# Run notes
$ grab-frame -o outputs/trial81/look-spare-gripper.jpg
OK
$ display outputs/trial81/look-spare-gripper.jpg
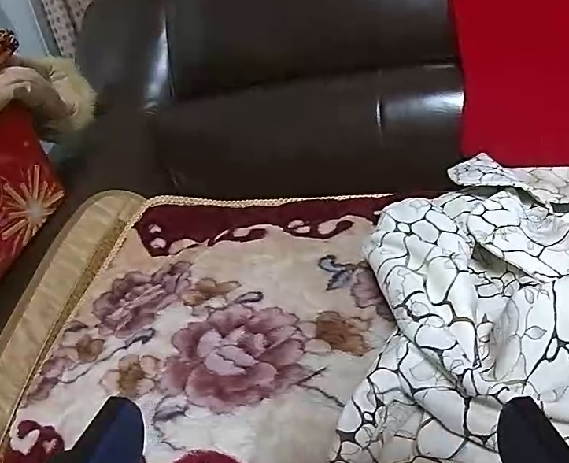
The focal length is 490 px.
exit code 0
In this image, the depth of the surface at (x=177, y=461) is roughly 331 millimeters.
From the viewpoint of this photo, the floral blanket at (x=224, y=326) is 447 millimeters away.
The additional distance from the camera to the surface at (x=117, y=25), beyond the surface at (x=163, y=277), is 304 millimeters.
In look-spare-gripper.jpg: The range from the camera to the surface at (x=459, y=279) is 338 millimeters.
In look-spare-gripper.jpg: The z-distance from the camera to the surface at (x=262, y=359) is 395 millimeters.
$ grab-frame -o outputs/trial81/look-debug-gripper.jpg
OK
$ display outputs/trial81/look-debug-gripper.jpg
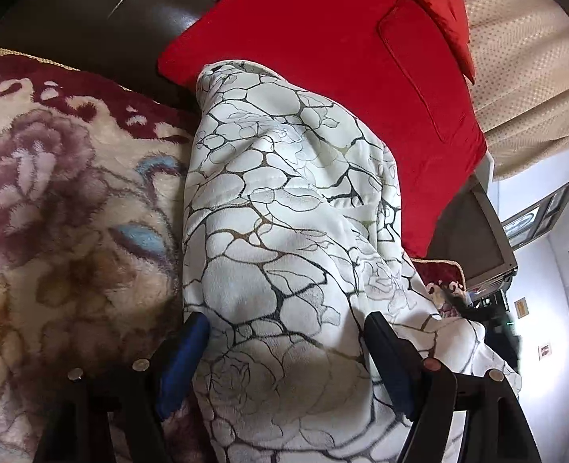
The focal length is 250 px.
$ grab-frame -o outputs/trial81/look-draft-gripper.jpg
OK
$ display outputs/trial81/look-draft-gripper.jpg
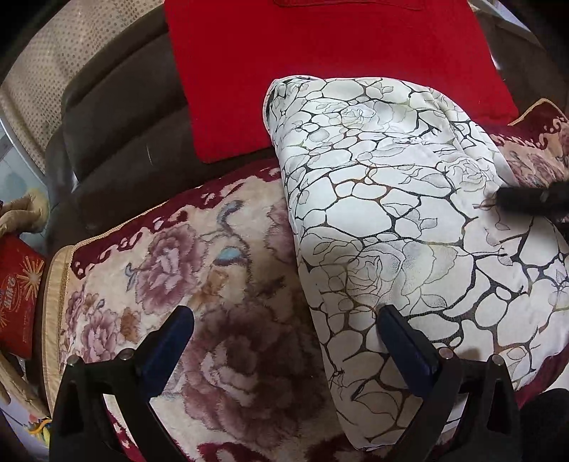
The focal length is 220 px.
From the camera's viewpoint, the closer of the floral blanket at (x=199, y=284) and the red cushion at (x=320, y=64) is the floral blanket.
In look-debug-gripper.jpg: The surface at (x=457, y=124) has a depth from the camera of 428 millimeters.
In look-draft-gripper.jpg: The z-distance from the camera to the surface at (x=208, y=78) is 277 millimeters.
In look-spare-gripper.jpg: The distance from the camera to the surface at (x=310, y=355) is 386 millimeters.
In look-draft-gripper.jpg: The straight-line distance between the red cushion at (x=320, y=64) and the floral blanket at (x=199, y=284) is 385 millimeters.
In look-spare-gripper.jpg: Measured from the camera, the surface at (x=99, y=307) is 534 millimeters away.
